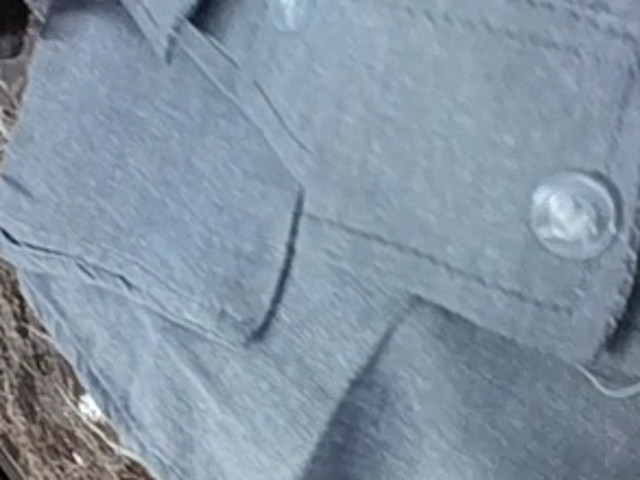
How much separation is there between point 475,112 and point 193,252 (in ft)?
0.264

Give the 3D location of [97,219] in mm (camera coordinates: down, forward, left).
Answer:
(-5, 184, 56)

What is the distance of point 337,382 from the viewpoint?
0.461ft

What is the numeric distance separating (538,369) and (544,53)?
0.160 feet

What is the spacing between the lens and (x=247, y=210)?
0.156 metres

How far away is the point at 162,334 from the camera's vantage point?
0.556ft

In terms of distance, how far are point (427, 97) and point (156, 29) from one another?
6.8 cm

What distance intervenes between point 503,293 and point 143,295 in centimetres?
9.5

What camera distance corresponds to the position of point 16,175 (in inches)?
7.89

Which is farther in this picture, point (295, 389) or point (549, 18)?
point (295, 389)

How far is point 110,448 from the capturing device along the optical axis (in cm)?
21.7

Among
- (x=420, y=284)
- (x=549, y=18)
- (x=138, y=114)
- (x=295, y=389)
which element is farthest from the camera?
(x=138, y=114)

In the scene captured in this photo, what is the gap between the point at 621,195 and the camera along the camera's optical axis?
0.095 m

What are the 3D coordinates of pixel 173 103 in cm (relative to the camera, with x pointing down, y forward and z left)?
(-3.1, 17.0, 3.4)

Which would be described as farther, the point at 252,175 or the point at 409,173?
the point at 252,175

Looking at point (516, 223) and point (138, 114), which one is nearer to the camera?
point (516, 223)

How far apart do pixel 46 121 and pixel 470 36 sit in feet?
0.434

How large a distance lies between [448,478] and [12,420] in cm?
19.9

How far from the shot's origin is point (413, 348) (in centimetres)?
12.4

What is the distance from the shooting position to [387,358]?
12.7 centimetres

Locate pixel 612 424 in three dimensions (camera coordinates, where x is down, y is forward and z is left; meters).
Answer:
(0.029, 0.106, -0.044)

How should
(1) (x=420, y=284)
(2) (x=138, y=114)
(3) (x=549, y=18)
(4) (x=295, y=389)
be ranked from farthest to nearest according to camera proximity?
(2) (x=138, y=114) → (4) (x=295, y=389) → (1) (x=420, y=284) → (3) (x=549, y=18)

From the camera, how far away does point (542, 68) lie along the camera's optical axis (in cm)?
10.0
